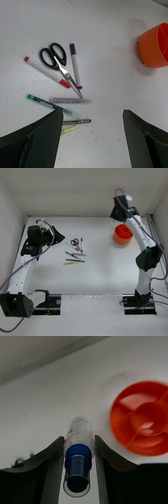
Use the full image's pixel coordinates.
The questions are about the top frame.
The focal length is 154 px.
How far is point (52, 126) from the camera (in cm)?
11.6
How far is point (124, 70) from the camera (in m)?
0.525
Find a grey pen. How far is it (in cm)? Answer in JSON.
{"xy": [70, 100], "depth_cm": 39.0}
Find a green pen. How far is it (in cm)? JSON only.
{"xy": [48, 104], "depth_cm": 35.5}
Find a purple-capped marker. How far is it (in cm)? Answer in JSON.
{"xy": [74, 69], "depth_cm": 40.9}
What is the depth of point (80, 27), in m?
0.435
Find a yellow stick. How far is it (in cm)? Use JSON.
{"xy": [69, 130], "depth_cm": 38.3}
